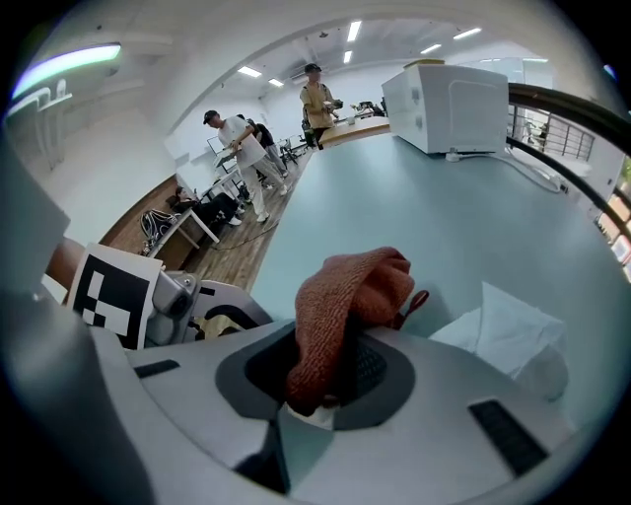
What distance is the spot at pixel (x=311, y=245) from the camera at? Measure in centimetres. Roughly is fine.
Roughly 27 centimetres from the viewpoint.
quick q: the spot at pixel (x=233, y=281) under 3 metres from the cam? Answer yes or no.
yes
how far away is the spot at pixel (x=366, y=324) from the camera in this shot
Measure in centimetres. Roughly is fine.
Maybe 9 centimetres.
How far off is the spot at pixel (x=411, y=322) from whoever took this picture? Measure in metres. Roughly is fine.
The spot at pixel (x=411, y=322) sits about 0.13 metres away.
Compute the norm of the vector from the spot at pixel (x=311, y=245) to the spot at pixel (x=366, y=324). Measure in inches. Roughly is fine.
Estimated: 8 inches.
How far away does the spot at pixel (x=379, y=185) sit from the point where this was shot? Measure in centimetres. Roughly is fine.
About 33 centimetres from the camera.
